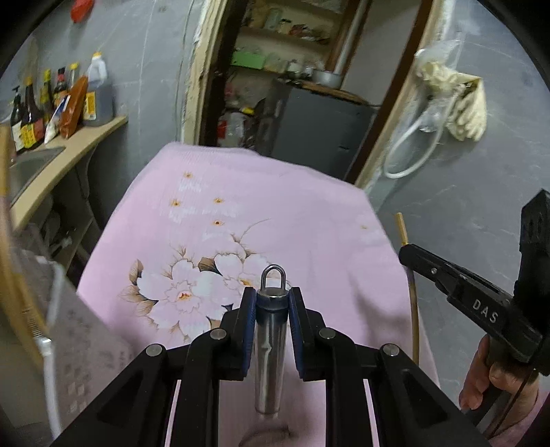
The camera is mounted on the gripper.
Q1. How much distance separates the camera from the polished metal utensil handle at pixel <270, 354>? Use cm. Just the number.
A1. 10.8

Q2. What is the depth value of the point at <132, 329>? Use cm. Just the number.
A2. 16.6

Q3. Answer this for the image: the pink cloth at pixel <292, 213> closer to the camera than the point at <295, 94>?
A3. yes

